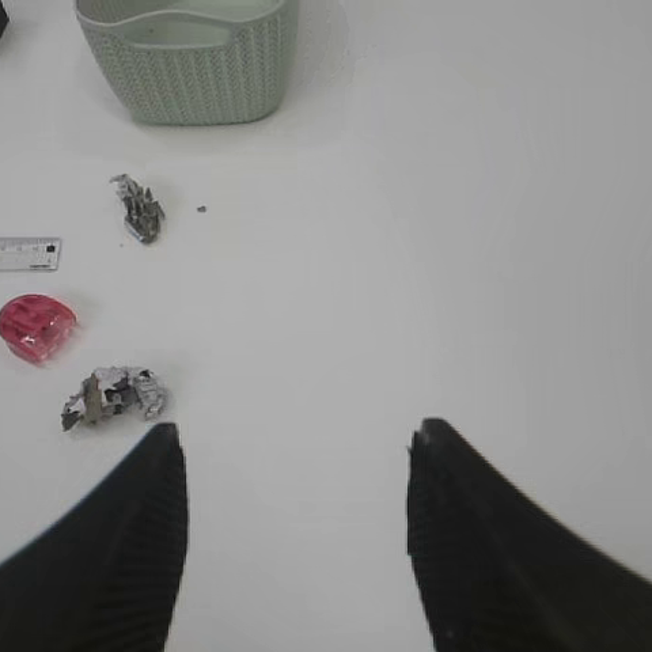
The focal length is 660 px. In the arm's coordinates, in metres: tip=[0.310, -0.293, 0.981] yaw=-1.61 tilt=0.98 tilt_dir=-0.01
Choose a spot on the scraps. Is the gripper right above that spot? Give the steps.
Scraps: at (114, 394)
Where the gripper would land: (307, 607)
Gap right in the picture ≈ -0.099 m
Gap up in the picture ≈ 0.102 m
Picture right, in the arm's axes = (cos(yaw), sin(yaw)) = (cos(-1.61), sin(-1.61)) = (-0.039, -0.999)
Picture up, in the arm's axes = (-sin(yaw), cos(yaw)) = (0.999, -0.039)
Move = gap right × picture right + gap up × picture up = -0.099 × (-0.039, -0.999) + 0.102 × (0.999, -0.039) = (0.106, 0.095) m
Goal = tip + move = (0.310, -0.293) + (0.106, 0.095) = (0.416, -0.198) m
Length of the move = √(0.106² + 0.095²) = 0.142 m
Lined up (within 0.02 m)? 0.142 ≥ 0.02, so no
